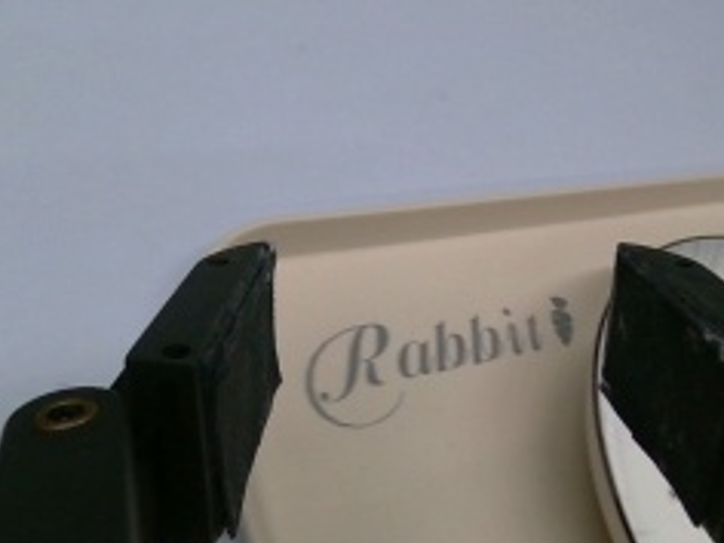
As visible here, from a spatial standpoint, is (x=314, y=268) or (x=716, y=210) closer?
(x=314, y=268)

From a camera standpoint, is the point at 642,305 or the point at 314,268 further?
the point at 314,268

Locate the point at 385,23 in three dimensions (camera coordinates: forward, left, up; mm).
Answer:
(310, -11, 114)

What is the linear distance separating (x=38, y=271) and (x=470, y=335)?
0.426ft

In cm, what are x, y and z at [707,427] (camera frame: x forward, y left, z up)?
(8.0, -4.3, -1.9)

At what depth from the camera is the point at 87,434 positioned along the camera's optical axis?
0.229ft

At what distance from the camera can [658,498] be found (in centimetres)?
19.3

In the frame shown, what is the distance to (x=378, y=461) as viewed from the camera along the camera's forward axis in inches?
7.05

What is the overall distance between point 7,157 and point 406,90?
0.503ft

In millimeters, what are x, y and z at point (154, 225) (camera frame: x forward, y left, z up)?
(212, 64, 14)

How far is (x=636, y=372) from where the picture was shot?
0.318 feet

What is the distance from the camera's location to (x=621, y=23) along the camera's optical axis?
1.232 ft

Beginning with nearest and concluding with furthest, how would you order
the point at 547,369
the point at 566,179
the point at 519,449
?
1. the point at 519,449
2. the point at 547,369
3. the point at 566,179

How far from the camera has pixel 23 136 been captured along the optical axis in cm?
22.0

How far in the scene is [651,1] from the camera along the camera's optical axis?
40.2cm

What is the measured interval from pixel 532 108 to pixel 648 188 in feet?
0.219

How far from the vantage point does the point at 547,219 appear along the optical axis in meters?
0.250

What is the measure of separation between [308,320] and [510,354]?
0.217 ft

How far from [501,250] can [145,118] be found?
13.4 centimetres

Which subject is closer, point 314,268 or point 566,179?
point 314,268

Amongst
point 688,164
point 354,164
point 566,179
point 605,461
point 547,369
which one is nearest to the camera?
point 605,461

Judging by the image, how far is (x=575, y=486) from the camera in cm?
18.9

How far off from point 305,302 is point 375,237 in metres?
0.035
